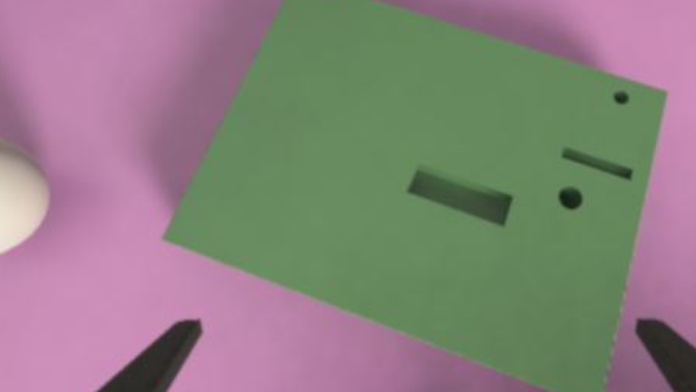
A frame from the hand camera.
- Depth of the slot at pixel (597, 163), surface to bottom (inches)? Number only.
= 0.4
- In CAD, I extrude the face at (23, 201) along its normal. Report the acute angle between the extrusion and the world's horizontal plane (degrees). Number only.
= 10
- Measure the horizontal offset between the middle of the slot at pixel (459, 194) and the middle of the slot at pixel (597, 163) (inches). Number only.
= 2.6
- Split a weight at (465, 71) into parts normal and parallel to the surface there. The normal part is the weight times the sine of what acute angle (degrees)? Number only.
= 90
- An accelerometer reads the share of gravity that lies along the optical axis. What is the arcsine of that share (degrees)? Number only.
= 75
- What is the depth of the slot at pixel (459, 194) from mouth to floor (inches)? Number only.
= 0.4
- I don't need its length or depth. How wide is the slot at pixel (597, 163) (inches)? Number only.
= 0.2
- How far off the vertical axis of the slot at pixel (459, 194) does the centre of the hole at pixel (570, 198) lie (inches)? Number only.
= 2.0
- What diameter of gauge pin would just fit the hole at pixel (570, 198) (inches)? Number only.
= 0.4
